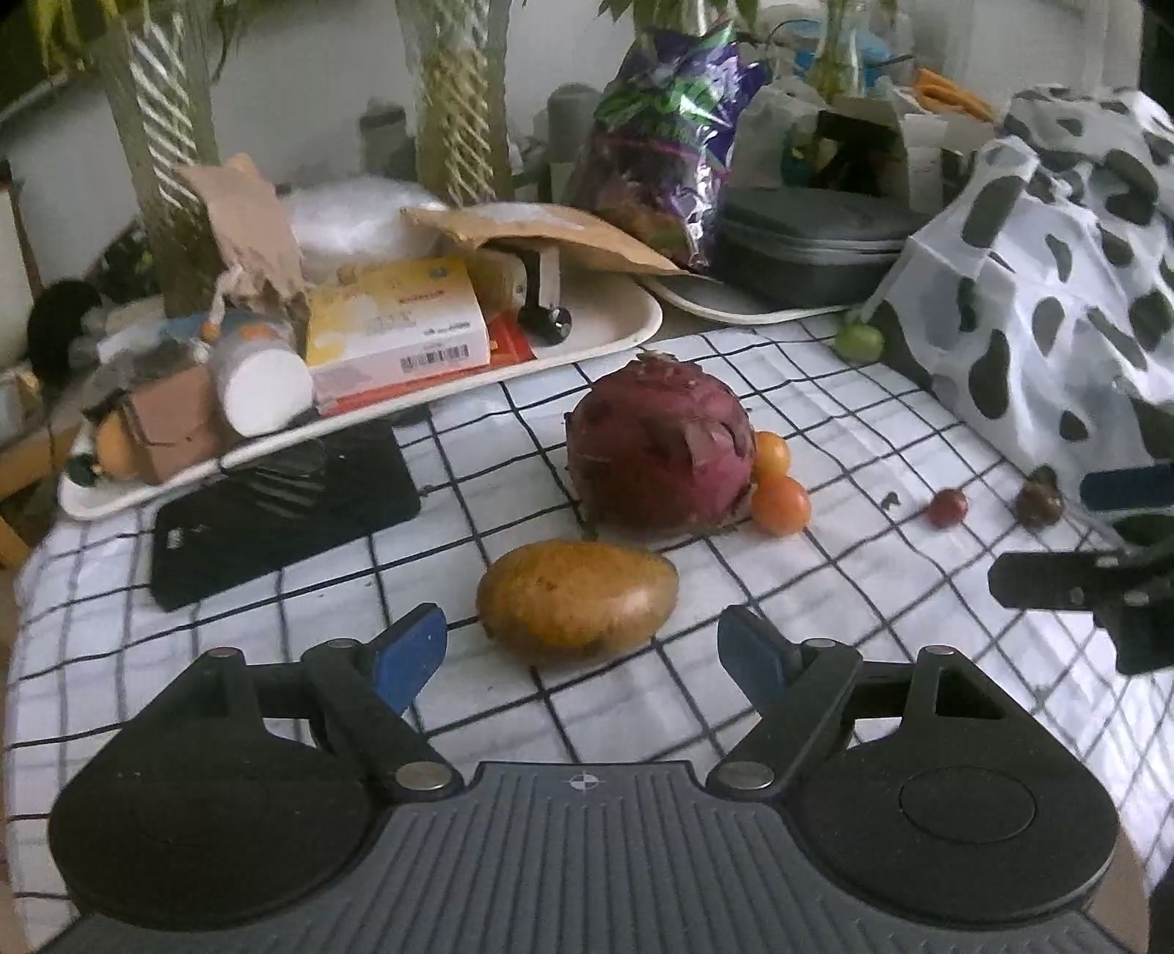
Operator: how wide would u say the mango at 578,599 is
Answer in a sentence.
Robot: For the mango at 578,599, the width is 43 mm.
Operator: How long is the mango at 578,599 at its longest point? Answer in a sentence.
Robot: A ruler laid along the mango at 578,599 would read about 72 mm.
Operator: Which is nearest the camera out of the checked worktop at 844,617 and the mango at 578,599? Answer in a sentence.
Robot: Out of the checked worktop at 844,617 and the mango at 578,599, closest to the camera is the mango.
